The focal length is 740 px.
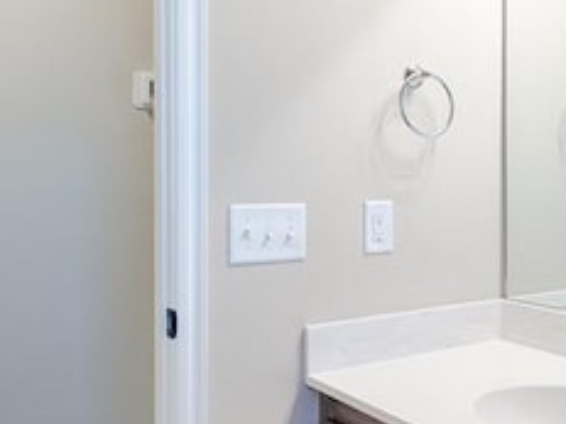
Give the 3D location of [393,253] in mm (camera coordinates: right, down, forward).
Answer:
(267, 99, 1762)

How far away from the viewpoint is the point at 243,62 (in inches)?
63.1

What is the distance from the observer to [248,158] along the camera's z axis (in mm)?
1615

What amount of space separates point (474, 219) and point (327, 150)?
0.45 metres

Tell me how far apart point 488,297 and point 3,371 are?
1504 mm

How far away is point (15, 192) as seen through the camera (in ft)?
8.22

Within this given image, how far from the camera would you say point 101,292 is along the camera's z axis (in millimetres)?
2635

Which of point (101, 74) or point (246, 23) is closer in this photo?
point (246, 23)

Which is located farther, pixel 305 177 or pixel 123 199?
pixel 123 199

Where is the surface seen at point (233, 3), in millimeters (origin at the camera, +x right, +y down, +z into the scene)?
(-89, -431, 1596)

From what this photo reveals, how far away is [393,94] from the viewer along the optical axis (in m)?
1.75

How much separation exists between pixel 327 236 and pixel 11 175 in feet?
3.97

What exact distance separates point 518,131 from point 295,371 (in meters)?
0.83

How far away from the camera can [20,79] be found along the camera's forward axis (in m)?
2.50

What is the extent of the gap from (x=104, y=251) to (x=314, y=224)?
115 cm

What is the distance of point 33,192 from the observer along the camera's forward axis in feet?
8.29

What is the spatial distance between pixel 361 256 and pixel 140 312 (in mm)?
1181

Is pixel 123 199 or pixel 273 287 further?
pixel 123 199

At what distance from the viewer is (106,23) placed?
261 cm

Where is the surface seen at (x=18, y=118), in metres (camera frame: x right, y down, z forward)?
(-0.76, -0.28, 2.50)

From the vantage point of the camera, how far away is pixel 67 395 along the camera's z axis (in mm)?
2603
